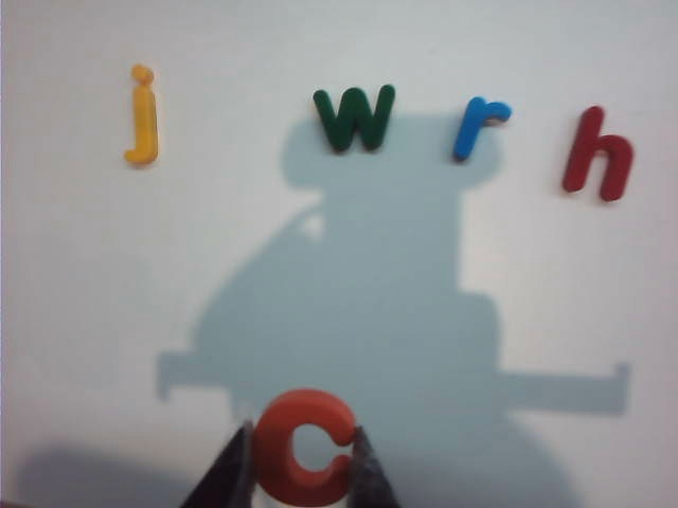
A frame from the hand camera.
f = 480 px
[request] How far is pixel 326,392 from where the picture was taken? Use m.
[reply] About 0.198 m
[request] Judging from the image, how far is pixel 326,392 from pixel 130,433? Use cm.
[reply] About 9.0 cm
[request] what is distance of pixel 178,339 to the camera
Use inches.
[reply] About 8.2 in
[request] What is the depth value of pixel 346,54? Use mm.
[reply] About 195 mm
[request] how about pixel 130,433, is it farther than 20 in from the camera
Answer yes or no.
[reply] No
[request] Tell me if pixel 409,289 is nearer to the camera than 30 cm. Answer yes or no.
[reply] Yes
